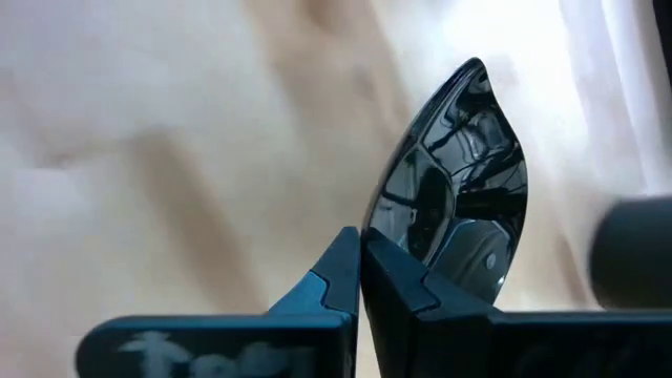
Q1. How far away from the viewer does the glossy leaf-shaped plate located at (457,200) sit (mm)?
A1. 123

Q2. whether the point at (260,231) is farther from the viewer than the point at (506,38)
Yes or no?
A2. no

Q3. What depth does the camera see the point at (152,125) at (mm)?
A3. 125

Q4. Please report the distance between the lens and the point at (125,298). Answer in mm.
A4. 124

